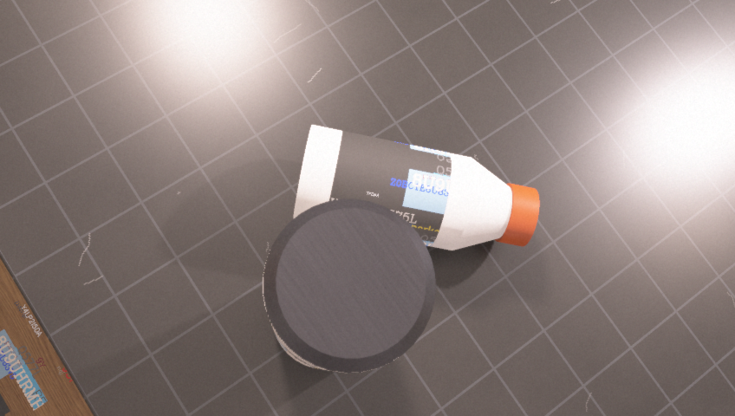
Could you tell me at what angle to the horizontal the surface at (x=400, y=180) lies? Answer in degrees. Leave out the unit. 4
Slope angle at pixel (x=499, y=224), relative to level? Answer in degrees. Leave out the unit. 47
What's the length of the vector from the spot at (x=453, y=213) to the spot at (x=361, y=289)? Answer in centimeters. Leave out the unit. 11.4
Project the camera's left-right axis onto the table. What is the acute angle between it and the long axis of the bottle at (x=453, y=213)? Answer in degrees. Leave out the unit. 10
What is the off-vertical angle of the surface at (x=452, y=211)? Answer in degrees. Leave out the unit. 63
